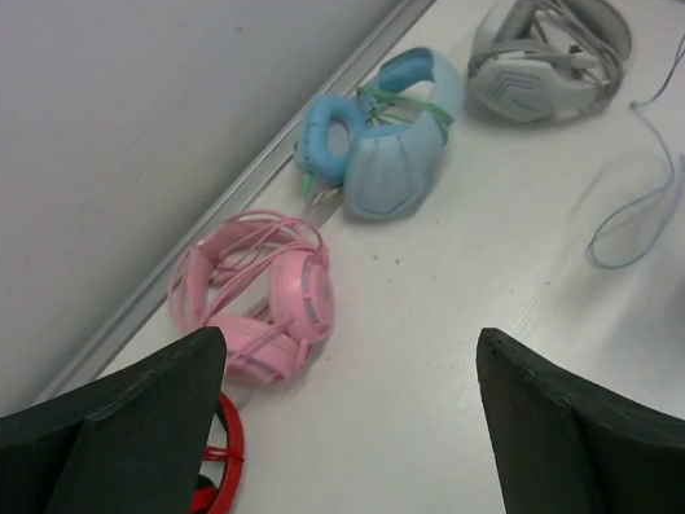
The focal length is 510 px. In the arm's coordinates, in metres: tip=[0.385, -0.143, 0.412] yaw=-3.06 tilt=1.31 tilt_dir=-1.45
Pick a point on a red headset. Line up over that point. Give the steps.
Red headset: at (213, 501)
Spot straight below the gripper: (422, 458)
Gap right in the picture ≈ -0.196 m
Gap up in the picture ≈ -0.041 m
Picture right, in the arm's axes = (cos(yaw), sin(yaw)) = (cos(-3.06), sin(-3.06)) = (-0.997, -0.082)
Picture up, in the arm's axes = (-sin(yaw), cos(yaw)) = (0.082, -0.997)
Move = gap right × picture right + gap up × picture up = -0.196 × (-0.997, -0.082) + (-0.041) × (0.082, -0.997) = (0.192, 0.057) m
Target = tip + move = (0.385, -0.143) + (0.192, 0.057) = (0.577, -0.086) m
Length of the move = √(0.192² + 0.057²) = 0.200 m
Lined up already (within 0.02 m)? 0.200 ≥ 0.02, so no
